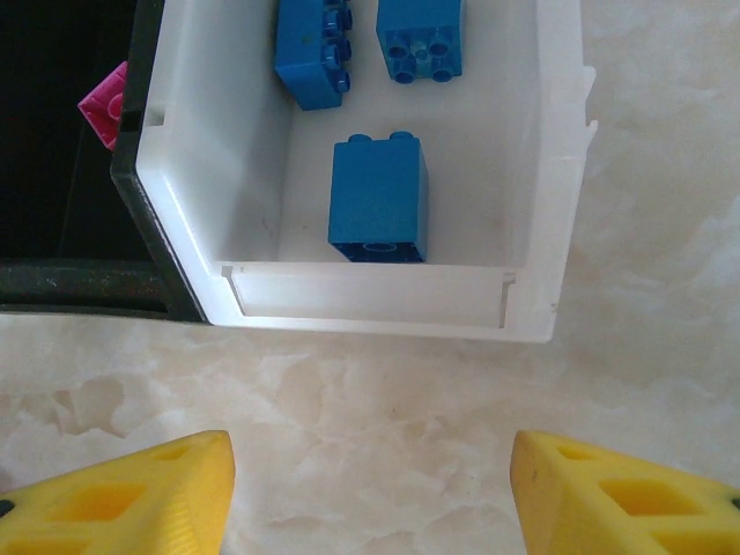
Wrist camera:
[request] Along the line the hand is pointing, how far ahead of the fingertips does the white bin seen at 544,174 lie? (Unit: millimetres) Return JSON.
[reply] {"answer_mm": 43}
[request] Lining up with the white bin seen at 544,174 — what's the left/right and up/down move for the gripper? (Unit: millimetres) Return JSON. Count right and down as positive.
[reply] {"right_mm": 42, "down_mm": -48}
